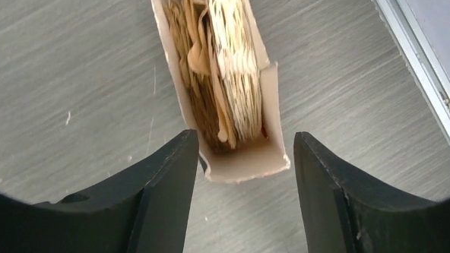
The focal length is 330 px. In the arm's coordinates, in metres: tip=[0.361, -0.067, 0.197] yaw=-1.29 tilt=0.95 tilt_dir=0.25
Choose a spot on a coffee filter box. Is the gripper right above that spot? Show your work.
Coffee filter box: pixel (258, 159)
Spot straight below the gripper: (241, 134)
Gap right in the picture ≈ 0.010 m
Gap up in the picture ≈ -0.016 m
Picture right, in the arm's axes = (cos(yaw), sin(yaw)) = (cos(-1.29), sin(-1.29)) = (0.277, -0.961)
Picture up, in the arm's axes = (-sin(yaw), cos(yaw)) = (0.961, 0.277)
Move = gap right × picture right + gap up × picture up = 0.010 × (0.277, -0.961) + (-0.016) × (0.961, 0.277) = (-0.013, -0.014) m
New position = tip + move = (0.361, -0.067) + (-0.013, -0.014) = (0.348, -0.081) m
Distance to move = √((-0.013)² + (-0.014)²) = 0.019 m
Lined up (within 0.02 m)? 0.019 < 0.02, so yes
